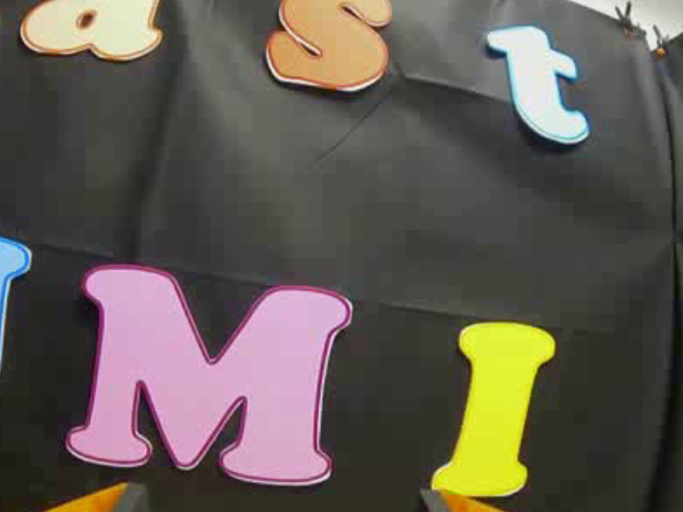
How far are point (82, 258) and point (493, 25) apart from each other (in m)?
0.884

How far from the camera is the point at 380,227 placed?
79.1 centimetres

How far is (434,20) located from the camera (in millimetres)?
944

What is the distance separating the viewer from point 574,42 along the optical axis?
104.3 cm

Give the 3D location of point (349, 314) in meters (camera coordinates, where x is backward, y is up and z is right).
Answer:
(-0.747, -0.089, 0.011)

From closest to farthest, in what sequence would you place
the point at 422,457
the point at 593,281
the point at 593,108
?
the point at 422,457 < the point at 593,281 < the point at 593,108

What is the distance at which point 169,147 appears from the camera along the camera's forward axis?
742 millimetres

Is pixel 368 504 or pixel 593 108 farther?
pixel 593 108

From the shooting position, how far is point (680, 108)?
3.462 feet

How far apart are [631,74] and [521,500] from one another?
100.9 centimetres

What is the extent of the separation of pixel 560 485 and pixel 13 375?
0.837 meters

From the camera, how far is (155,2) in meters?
0.790

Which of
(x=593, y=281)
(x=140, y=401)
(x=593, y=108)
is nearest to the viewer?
(x=140, y=401)

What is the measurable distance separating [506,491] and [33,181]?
33.90 inches

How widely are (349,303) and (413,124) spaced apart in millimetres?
343

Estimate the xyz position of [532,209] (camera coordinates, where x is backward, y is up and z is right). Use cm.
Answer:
(-86.4, 8.3, 31.1)

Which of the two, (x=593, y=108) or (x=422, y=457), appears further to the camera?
(x=593, y=108)

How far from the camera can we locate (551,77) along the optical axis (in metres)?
0.971

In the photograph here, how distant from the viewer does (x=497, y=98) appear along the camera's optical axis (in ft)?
2.990

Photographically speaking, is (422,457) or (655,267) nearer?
(422,457)

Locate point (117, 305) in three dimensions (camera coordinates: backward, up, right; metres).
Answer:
(-0.672, -0.074, -0.286)

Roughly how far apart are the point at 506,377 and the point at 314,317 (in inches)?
12.02

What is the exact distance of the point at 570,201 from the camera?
2.920ft
